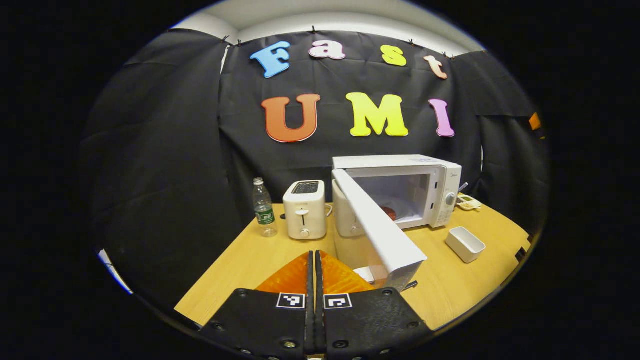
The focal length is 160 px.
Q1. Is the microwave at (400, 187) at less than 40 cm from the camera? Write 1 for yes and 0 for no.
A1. 0

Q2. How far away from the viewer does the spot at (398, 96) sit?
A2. around 73.5 cm

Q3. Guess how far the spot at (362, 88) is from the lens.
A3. around 72.9 cm

